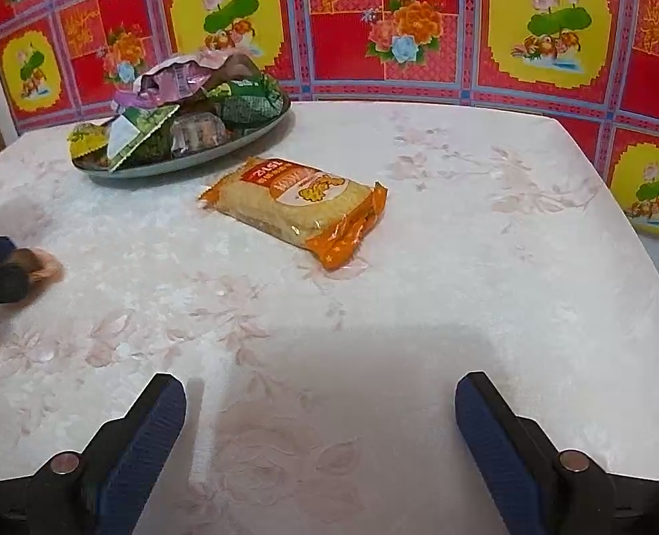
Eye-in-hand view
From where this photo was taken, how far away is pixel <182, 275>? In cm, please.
I'd say 17.7cm.
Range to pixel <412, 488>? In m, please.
0.101m or so.
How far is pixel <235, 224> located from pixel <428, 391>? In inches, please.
Close to 5.1in.
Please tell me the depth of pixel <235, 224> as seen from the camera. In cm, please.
20.5cm.
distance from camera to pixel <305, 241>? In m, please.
0.173m from the camera.
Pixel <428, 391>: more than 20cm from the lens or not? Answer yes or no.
No.
